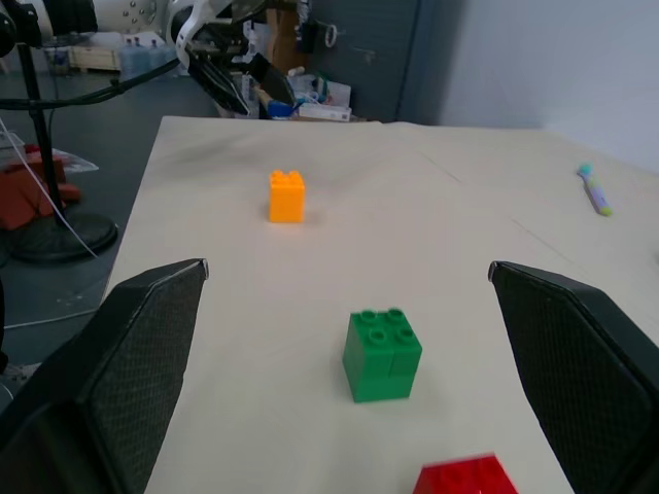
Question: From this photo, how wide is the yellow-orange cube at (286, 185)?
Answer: Approx. 30 mm

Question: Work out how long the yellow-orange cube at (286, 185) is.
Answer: Approx. 44 mm

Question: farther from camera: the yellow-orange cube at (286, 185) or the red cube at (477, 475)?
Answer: The yellow-orange cube

